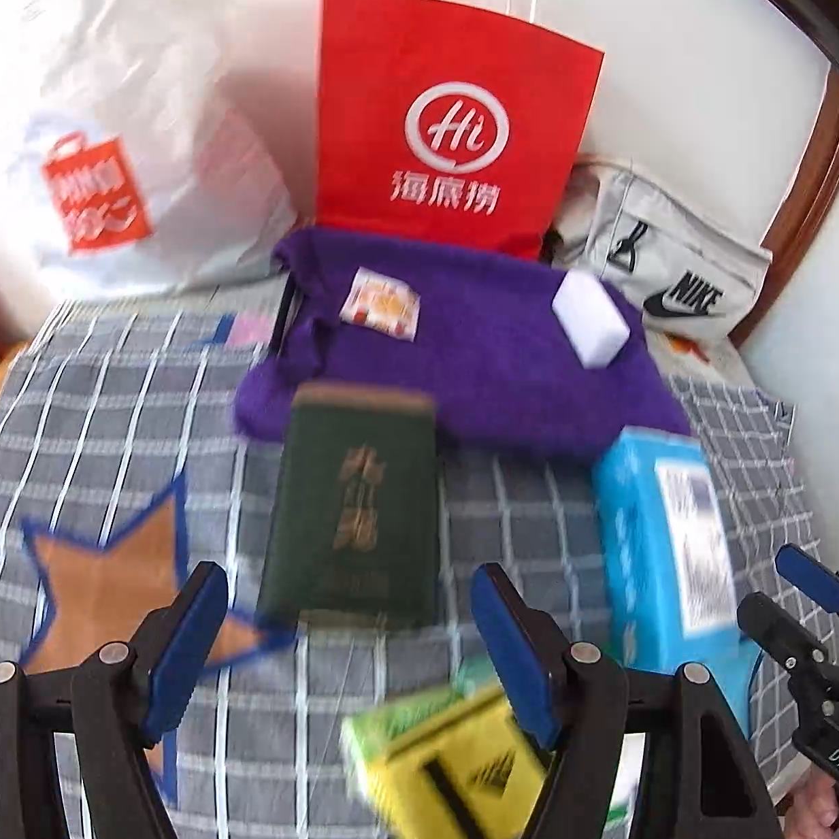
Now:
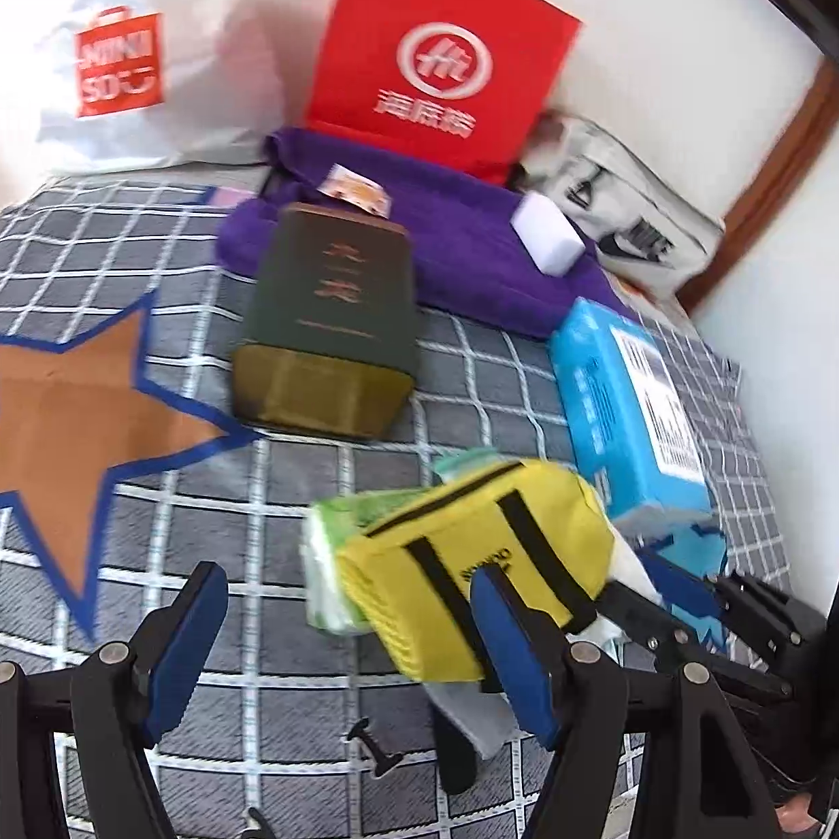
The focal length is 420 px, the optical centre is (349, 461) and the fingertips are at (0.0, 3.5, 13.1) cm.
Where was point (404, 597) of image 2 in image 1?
[416, 808]
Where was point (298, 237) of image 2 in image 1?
[311, 446]
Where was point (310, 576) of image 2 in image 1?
[348, 764]
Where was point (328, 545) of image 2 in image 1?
[360, 752]
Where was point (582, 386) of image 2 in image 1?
[620, 533]
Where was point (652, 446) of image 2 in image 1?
[680, 609]
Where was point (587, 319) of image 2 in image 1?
[630, 459]
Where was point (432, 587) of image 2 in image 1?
[441, 799]
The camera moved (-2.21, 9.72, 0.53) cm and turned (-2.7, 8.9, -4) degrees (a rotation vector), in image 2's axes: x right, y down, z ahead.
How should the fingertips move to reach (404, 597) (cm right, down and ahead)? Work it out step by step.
Same point in image 1: (416, 808)
Lens distortion: too large to triangulate
Depth ≈ 13.3 cm
Right of the camera ≈ 1.8 cm
Down from the camera ≈ 4.5 cm
From the fingertips = (right, down, depth) − fingertips = (1.8, 4.5, 13.3) − (0.0, 3.5, 13.1) = (1.8, 1.0, 0.2) cm
Between the fingers? maybe
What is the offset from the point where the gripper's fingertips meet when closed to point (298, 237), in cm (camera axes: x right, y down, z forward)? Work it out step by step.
Same point in image 1: (311, 446)
Lens distortion: too large to triangulate
Depth ≈ 19.3 cm
Right of the camera ≈ -2.6 cm
Down from the camera ≈ -11.5 cm
From the fingertips = (right, down, depth) − fingertips = (-2.6, -11.5, 19.3) − (0.0, 3.5, 13.1) = (-2.6, -15.0, 6.2) cm
Between the fingers? no
